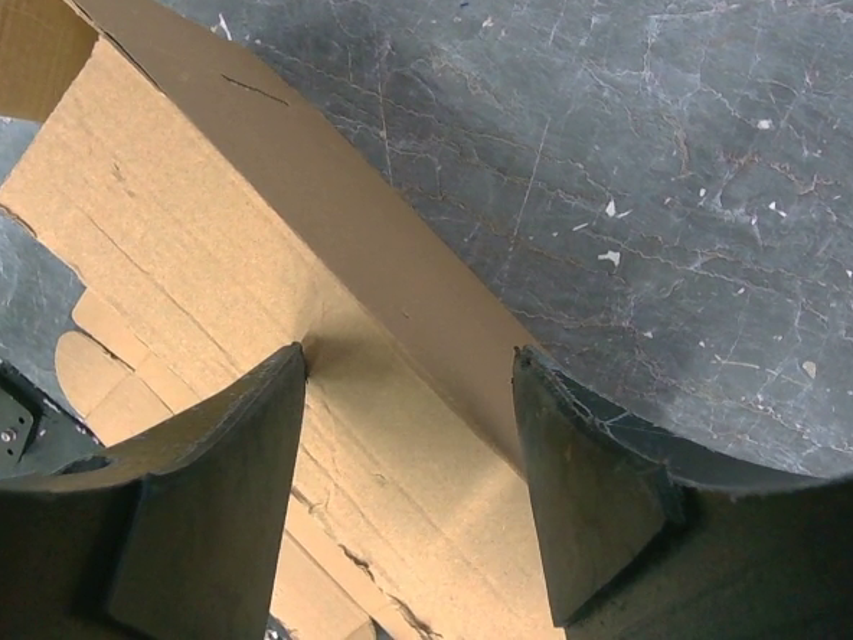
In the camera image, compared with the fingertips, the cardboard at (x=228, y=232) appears higher.
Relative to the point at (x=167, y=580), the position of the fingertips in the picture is higher.
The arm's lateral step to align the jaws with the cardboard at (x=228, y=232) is 4.6 cm to the left.
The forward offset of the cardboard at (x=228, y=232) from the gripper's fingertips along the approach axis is 2.3 cm.
